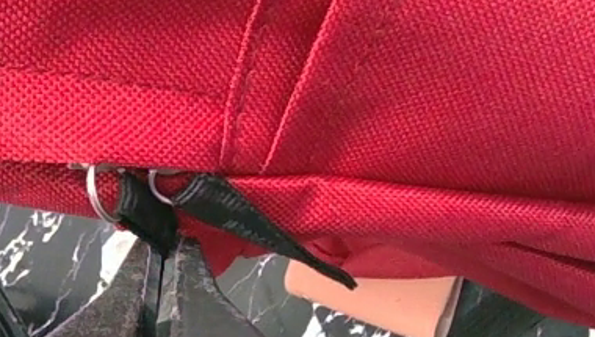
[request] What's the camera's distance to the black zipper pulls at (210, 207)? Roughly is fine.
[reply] 13cm
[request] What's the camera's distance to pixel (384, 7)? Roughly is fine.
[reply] 12cm
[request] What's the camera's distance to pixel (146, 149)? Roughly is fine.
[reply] 12cm
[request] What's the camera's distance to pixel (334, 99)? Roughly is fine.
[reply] 13cm
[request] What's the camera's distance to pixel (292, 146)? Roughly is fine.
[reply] 13cm
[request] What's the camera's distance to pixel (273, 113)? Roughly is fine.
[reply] 13cm
